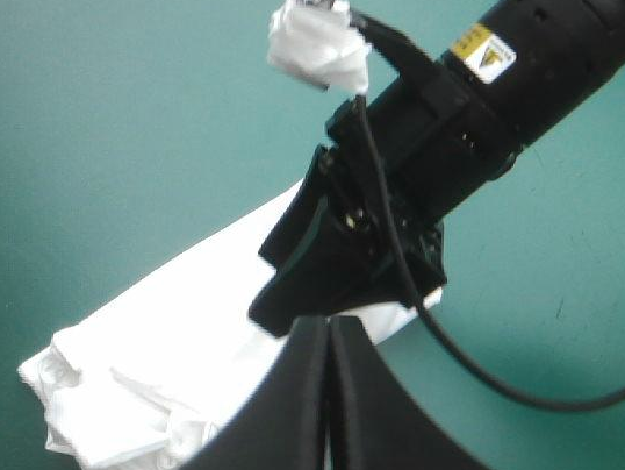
Prompt: For the log: distance between the spot at 116,368 and the spot at 59,189 (centimeters)?
Response: I'd say 14.4 centimetres.

Prompt: From this vantage point, how far off is the spot at 435,78 (centimeters)?
Response: 24.1 centimetres from the camera.

Prompt: Checking: how far is the spot at 203,453 from my camera right now (centimeters)?
Response: I'd estimate 7.2 centimetres.

Prompt: What is the depth value of the spot at 620,355 (centimeters)?
Response: Somewhere near 47.2 centimetres.

Prompt: Which one is more distant from the lens: the spot at 59,189 or the spot at 539,114?
Response: The spot at 59,189.

Prompt: Tell me the distance from the viewpoint to the spot at 24,262. (Unit: centimeters)
Response: It's roughly 41.6 centimetres from the lens.

